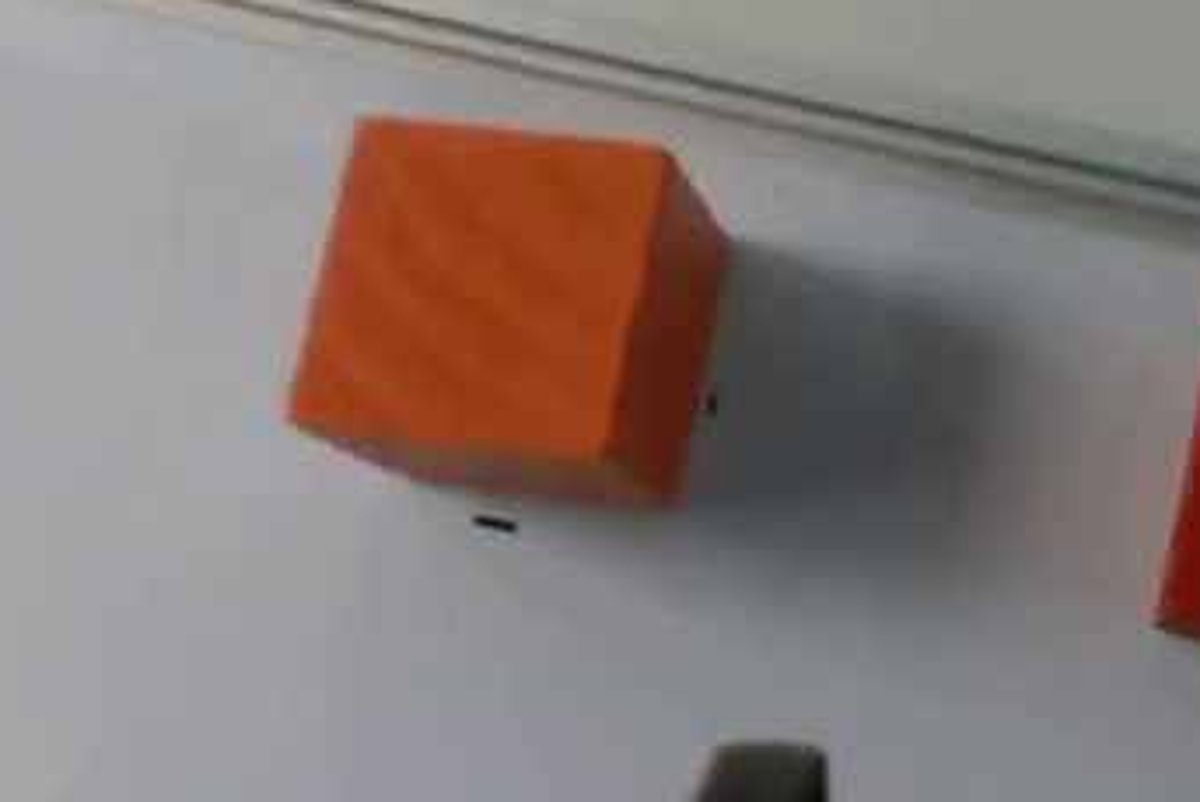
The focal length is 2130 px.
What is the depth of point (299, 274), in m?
0.370
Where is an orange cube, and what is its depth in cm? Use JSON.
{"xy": [519, 285], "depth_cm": 31.0}
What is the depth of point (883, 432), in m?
0.352
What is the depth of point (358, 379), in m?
0.309
